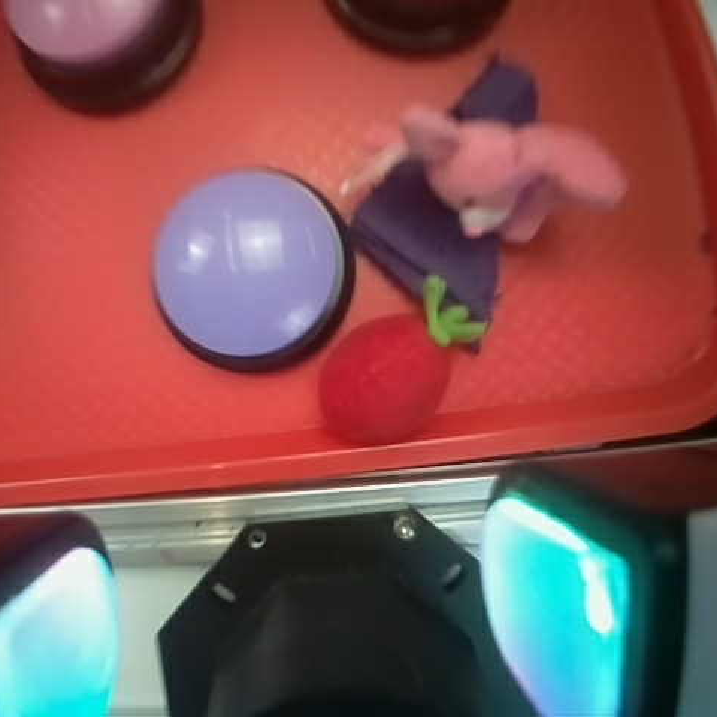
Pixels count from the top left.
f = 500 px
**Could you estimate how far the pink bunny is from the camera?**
~16.9 centimeters

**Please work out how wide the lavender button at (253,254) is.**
~7.7 centimeters

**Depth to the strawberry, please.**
~17.6 centimeters

